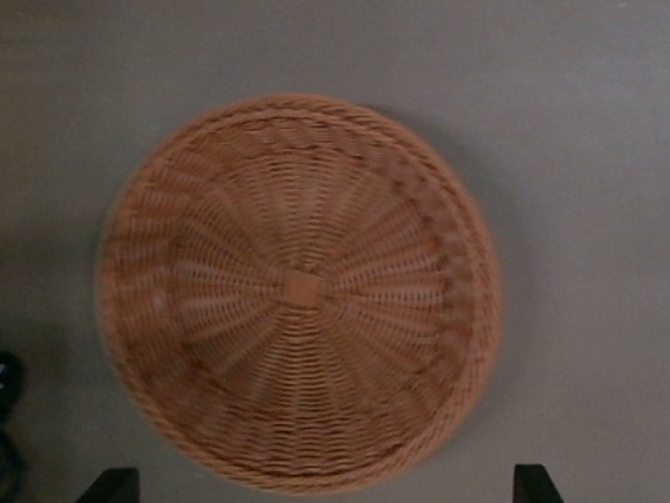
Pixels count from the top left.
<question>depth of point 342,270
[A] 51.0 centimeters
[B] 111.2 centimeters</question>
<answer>A</answer>
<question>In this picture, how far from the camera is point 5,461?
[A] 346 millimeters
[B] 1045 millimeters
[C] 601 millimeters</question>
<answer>C</answer>
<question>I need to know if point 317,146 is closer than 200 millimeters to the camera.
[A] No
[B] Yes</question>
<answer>A</answer>
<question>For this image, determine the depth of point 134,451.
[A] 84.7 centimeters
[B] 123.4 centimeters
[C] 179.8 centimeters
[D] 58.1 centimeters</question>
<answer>D</answer>
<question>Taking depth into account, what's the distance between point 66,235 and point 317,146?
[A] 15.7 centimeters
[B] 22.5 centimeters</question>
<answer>B</answer>
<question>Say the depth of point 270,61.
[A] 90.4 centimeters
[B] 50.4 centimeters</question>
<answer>B</answer>
